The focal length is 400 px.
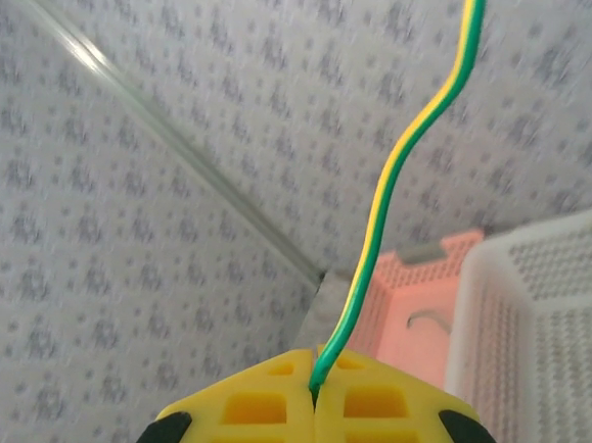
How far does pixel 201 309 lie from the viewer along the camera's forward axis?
2.526 ft

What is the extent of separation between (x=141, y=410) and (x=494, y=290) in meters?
0.579

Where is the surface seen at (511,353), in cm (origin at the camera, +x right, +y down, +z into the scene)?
(23.6, 14.5, 42.7)

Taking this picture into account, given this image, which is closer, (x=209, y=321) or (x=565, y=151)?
(x=565, y=151)

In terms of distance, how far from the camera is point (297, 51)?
54.5 centimetres

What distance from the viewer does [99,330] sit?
65.3 cm

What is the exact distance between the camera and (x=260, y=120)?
675 millimetres

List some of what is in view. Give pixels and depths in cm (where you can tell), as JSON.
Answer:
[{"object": "pink basket", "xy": [390, 308], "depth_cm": 66.6}, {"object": "yellow-green cable", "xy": [389, 176]}]

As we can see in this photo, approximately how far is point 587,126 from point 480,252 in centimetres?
18.9

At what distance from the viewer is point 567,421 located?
381mm

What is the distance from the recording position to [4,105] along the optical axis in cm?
63.6

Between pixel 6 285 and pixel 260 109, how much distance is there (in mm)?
460

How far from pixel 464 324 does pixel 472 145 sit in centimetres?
24.7

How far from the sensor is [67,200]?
663 millimetres

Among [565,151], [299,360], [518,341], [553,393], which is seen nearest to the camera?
[299,360]

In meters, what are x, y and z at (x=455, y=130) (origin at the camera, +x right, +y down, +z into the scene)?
(0.213, -0.123, 0.525)

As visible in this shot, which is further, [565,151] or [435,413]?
[565,151]

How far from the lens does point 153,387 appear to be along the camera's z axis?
685mm
